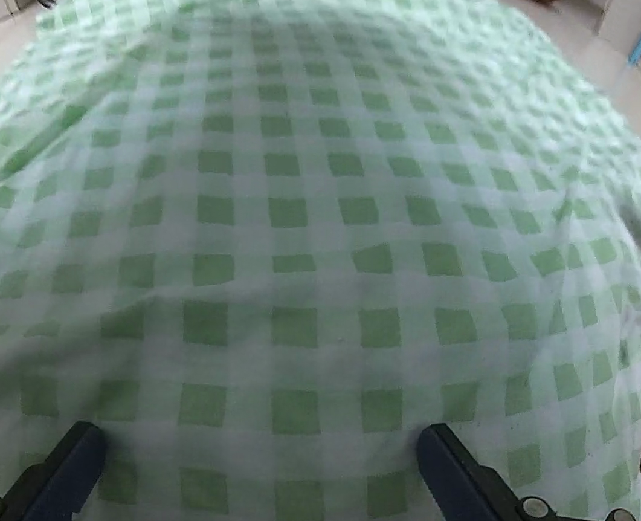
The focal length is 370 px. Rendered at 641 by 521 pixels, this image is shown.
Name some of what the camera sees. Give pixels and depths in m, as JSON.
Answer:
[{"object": "green checked cloth", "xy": [267, 256], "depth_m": 0.117}]

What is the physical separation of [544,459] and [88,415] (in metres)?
0.15

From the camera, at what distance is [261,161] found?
0.14 metres

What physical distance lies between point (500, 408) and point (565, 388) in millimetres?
32

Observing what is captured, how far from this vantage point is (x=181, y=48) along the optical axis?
0.18 meters

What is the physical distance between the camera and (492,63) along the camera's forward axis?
0.23 meters

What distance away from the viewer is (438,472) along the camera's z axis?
0.288ft

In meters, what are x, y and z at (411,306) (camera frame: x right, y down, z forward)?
(0.029, 0.014, 0.115)

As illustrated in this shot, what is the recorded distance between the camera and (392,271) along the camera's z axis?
120 mm

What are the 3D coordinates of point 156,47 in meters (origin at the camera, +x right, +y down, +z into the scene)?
(-0.091, -0.136, 0.185)

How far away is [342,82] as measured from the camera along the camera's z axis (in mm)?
177

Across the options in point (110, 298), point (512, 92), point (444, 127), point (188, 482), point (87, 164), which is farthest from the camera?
point (512, 92)

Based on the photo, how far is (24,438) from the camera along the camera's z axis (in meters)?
0.08

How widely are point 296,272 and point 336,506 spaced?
0.07m

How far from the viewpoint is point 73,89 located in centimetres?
15.7

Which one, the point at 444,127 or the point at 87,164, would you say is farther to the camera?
the point at 444,127

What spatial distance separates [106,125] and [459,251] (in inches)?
6.31

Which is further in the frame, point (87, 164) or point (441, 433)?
point (87, 164)
